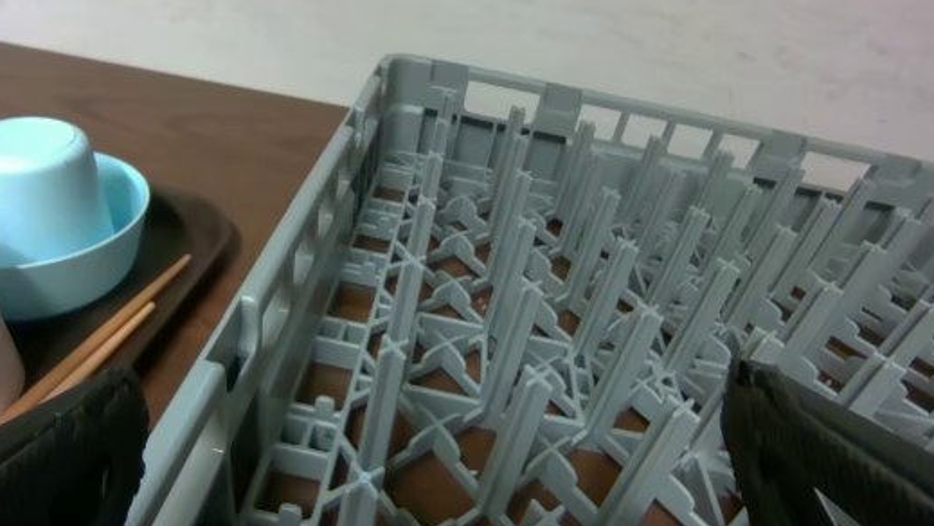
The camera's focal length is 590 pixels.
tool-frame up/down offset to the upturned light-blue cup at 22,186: down 3.4 centimetres
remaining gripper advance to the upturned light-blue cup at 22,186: 17.3 centimetres
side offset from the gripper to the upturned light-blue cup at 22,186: left 18.6 centimetres
